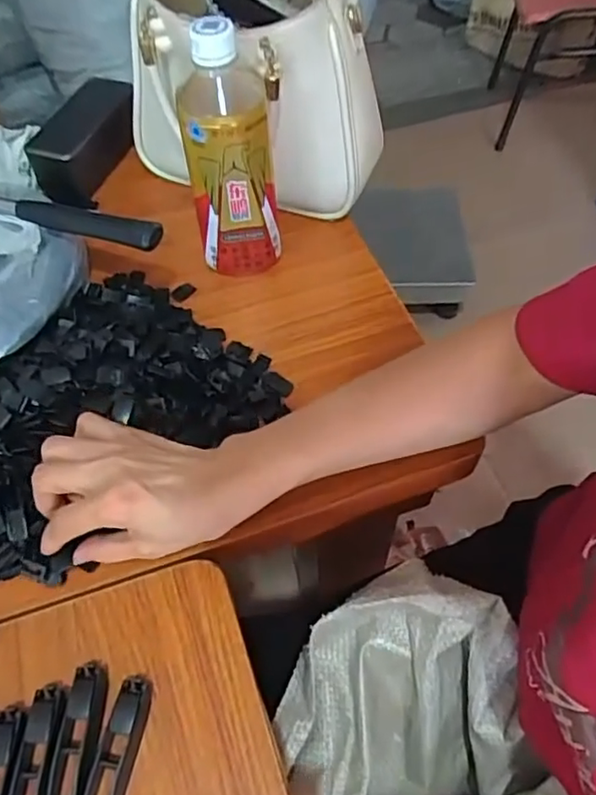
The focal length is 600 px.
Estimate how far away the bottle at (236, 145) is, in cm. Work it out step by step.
Endpoints: (204, 16), (253, 273)
Actual size ~ 20.3 cm
Size in pixels = sqrt((253 - 204)**2 + (273 - 16)**2) = 262 px
Depth = focal length * actual size / size in pixels = 600 * 20.3 / 262 = 46.5 cm
